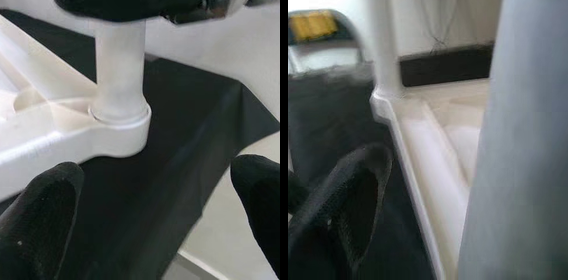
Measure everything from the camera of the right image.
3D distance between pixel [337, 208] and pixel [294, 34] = 1.054 m
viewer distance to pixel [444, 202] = 0.200 m
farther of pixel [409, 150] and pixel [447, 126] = Pixel [447, 126]
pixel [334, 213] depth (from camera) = 0.063 m
